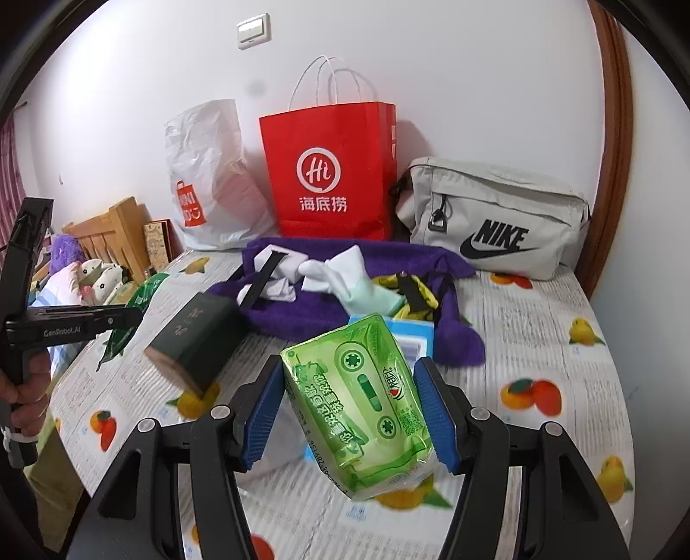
Question: Give the depth of the bright-green soft plastic tissue pack @ column 362, row 400 relative to the camera.
Answer: Approximately 10.1 cm.

Question: What's the distance from my viewpoint to the fruit-patterned desk @ column 538, row 345?
Answer: Somewhere near 29.0 cm.

Question: The surface at column 518, row 178 further away than the surface at column 355, row 292? Return a boolean.
Answer: True

Question: How much farther away does the surface at column 136, row 405 sit than the surface at column 483, row 415?
Answer: About 17.4 cm.

Question: What's nearer the camera in this picture, the surface at column 372, row 328 or the surface at column 326, row 109?
Answer: That's the surface at column 372, row 328.

Question: What distance separates the surface at column 355, row 292 from the bright-green soft plastic tissue pack @ column 362, row 400?
Answer: About 21.6 cm.

Question: How far do you reckon the fruit-patterned desk @ column 538, row 345 is from the surface at column 483, row 415?
Answer: Roughly 31.0 cm in a straight line.

Question: Give the depth of the surface at column 527, row 107 relative to the camera.
Answer: 34.1 cm or so.

